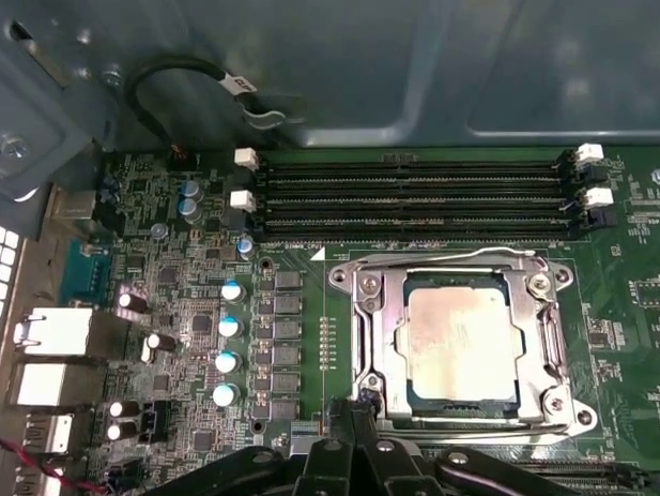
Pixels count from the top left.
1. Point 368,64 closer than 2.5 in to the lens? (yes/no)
no
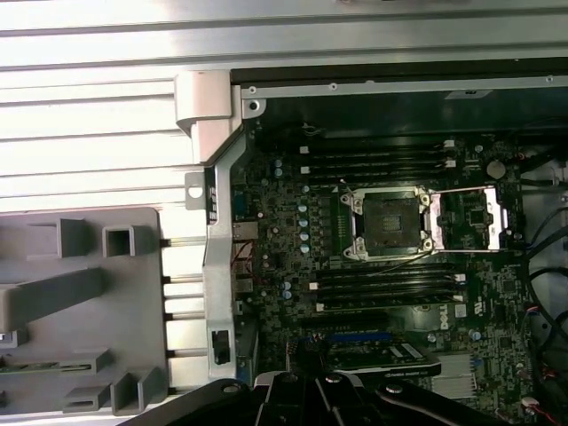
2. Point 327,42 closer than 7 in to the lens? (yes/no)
no
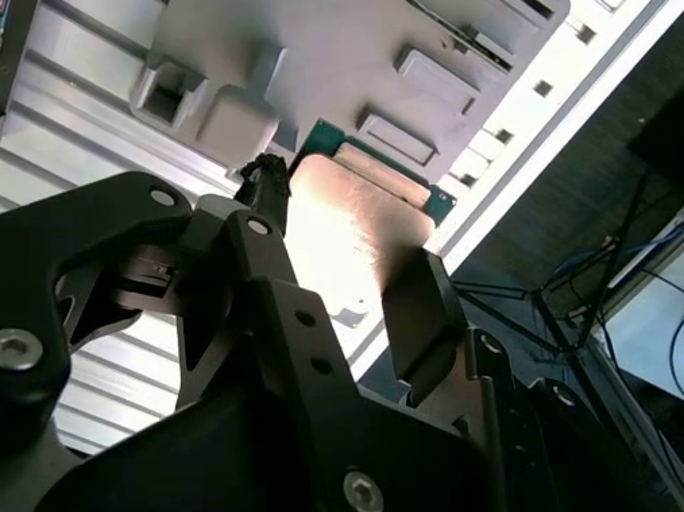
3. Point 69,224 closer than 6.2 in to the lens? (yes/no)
yes
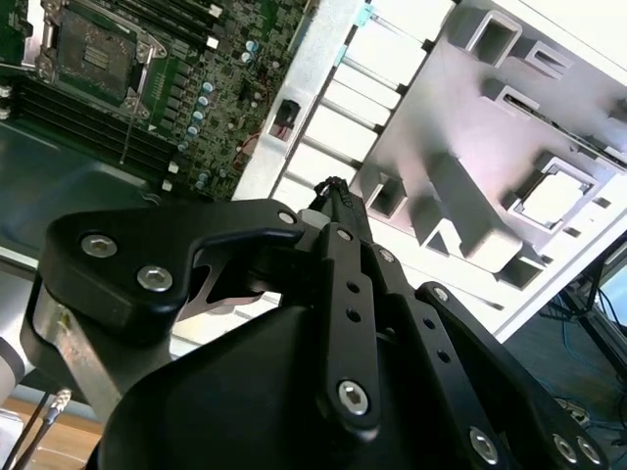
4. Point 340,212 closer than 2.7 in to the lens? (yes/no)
no
